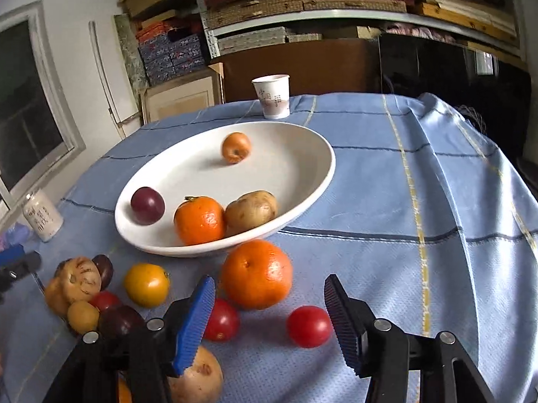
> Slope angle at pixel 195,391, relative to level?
42°
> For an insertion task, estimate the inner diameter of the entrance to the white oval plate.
10 in
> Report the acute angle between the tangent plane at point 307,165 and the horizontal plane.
33°
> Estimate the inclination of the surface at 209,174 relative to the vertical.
88°
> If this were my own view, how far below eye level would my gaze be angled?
38°
